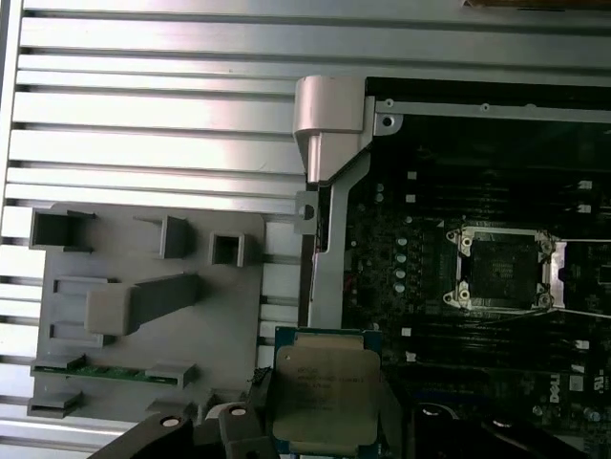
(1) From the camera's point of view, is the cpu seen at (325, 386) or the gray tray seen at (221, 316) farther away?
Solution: That's the gray tray.
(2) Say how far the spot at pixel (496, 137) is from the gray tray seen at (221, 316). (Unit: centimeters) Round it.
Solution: I get 28 cm.
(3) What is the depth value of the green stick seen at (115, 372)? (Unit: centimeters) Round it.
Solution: The depth is 35 cm.
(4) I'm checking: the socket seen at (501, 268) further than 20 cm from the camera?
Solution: Yep.
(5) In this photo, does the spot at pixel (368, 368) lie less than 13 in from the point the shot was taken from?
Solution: Yep.
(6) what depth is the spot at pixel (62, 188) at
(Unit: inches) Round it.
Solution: 15 in, roughly.
